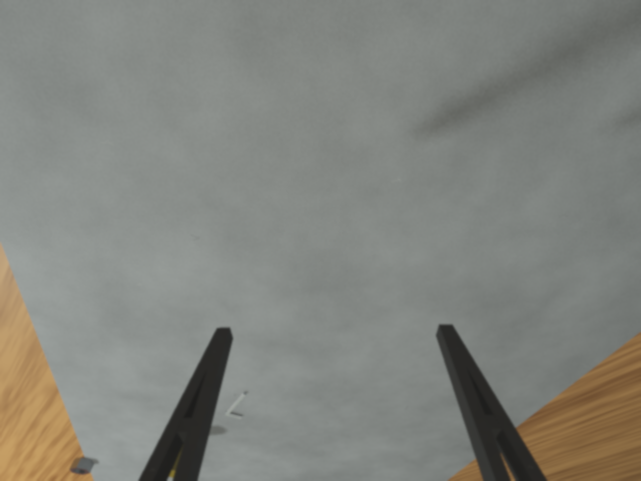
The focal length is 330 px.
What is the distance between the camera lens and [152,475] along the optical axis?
0.069 m

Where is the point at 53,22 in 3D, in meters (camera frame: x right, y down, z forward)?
(-0.089, -0.073, 0.110)

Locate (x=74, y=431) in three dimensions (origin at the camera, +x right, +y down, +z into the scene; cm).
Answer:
(-21.2, 16.4, 28.5)

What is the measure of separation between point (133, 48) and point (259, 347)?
6.83 inches

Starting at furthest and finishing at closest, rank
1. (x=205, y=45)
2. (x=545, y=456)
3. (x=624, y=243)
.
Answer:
(x=545, y=456) > (x=624, y=243) > (x=205, y=45)

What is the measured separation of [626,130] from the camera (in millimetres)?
136

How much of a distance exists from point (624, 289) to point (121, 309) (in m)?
0.294

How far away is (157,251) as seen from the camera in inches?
6.64

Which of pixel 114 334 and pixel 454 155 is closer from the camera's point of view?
pixel 454 155

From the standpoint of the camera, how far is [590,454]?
0.335 metres

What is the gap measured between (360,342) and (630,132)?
17.1 cm

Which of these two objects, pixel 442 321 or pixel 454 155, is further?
pixel 442 321

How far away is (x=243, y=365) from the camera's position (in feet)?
0.755

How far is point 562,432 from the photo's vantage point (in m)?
0.304

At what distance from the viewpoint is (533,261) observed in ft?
0.583

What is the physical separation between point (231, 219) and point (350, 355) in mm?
127

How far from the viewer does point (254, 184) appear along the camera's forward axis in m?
0.148
